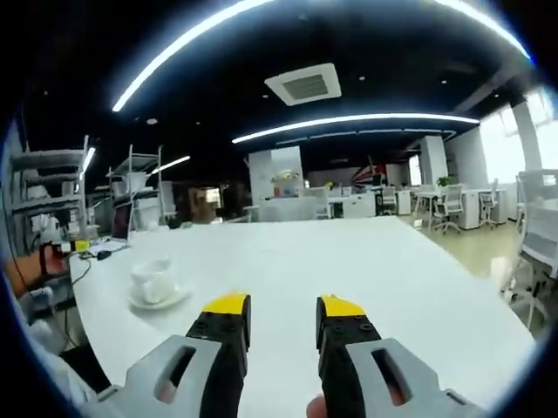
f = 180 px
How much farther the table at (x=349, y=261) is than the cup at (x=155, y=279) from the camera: 0.2 meters.
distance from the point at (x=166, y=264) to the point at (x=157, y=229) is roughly 1.4 meters
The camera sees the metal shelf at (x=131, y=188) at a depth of 2.1 meters.
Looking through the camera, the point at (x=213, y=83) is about 2.0 meters away.
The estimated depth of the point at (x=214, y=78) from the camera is 1.9 meters.
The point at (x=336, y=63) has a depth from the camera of 1.7 meters.
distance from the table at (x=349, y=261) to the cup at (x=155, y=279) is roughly 0.4 meters
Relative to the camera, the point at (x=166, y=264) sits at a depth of 0.3 meters.
